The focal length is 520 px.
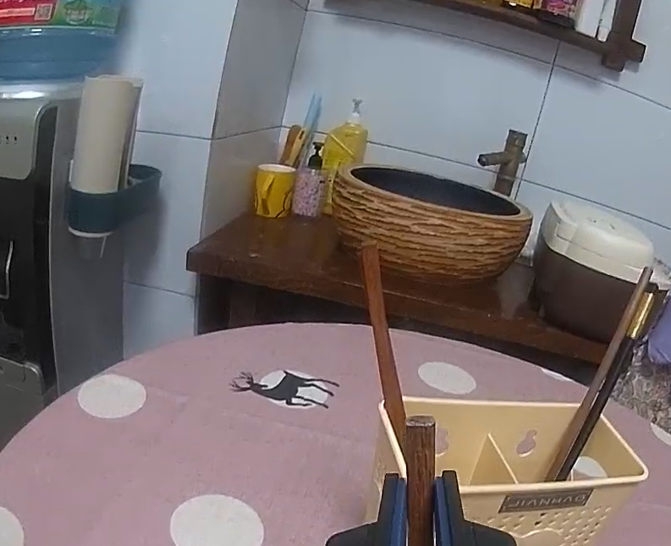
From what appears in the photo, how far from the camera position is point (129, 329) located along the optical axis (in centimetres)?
103.0

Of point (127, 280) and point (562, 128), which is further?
point (562, 128)

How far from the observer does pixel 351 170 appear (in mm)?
1010

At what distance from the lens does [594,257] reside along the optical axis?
0.73 metres

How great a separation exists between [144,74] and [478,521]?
2.968 ft

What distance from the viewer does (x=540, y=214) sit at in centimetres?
119.4

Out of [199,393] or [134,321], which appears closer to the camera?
[199,393]

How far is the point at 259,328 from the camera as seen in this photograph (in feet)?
2.10

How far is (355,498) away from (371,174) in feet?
2.56

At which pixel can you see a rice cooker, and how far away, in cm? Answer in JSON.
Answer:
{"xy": [593, 270], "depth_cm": 73.3}

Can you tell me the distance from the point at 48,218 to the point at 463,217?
2.110 feet

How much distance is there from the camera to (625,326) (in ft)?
0.93

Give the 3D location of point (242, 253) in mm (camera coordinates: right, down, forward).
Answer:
(-161, -36, 889)

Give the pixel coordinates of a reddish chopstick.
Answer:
(382,339)

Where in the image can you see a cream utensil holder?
(529,533)

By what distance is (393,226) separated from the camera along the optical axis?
842 millimetres

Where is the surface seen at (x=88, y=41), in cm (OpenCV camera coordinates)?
(-40.3, -37.7, 70.5)

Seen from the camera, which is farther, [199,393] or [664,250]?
[664,250]

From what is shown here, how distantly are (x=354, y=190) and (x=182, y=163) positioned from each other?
31.4 centimetres

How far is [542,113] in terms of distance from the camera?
1119mm

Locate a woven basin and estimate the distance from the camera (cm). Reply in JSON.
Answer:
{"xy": [433, 219], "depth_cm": 81.3}
